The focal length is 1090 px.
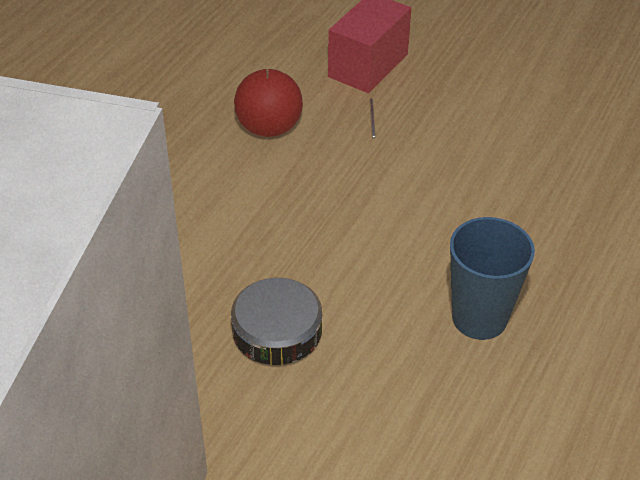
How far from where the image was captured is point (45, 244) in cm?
56.6

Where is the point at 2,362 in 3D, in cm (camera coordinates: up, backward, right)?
(-5.8, -51.3, -14.9)

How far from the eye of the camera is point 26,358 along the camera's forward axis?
51.6 cm

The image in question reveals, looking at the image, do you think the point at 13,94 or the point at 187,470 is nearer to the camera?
the point at 13,94

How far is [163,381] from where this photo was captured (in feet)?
2.460

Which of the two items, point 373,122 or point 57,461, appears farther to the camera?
point 373,122

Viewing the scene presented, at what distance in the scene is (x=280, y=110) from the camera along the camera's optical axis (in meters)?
1.187

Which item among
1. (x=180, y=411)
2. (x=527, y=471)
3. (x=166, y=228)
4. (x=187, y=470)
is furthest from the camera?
(x=527, y=471)

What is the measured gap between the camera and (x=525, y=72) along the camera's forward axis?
1.319 meters

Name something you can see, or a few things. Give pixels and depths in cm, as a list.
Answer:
- can (276,321): 100.2 cm
- cup (493,256): 103.0 cm

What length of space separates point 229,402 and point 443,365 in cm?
20.1

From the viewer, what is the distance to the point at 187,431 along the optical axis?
0.839 meters

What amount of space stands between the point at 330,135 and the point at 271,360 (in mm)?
333

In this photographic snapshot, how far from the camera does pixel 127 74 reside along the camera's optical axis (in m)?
1.310

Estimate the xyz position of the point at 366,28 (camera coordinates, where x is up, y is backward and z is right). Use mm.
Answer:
(245, -1263, 54)

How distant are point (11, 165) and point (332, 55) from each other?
2.368 feet

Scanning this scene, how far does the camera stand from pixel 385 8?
1291 mm

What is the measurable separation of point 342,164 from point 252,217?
0.415ft
